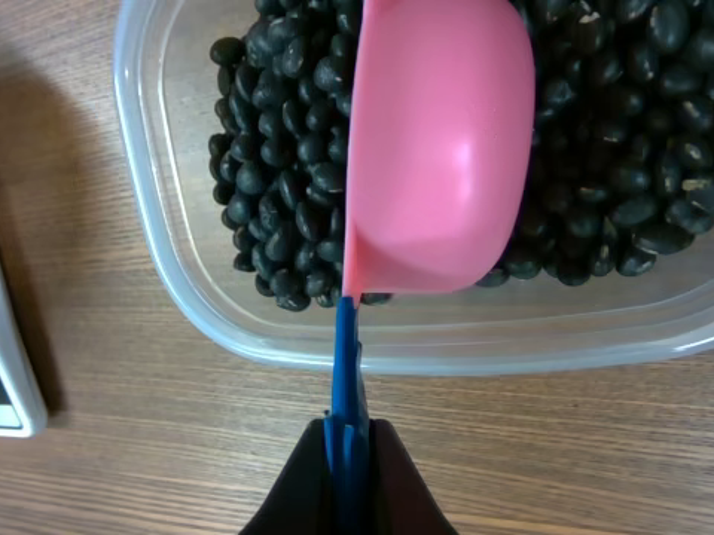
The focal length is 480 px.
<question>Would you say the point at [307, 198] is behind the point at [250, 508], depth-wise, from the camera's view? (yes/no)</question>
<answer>no</answer>
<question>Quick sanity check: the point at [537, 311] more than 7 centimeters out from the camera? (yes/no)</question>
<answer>yes</answer>
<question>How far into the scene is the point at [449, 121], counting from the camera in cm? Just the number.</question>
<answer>10.0</answer>
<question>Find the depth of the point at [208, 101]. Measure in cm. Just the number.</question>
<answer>20.3</answer>
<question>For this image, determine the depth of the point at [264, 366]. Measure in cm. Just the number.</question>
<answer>22.4</answer>
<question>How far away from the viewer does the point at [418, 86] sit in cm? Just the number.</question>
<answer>10.0</answer>
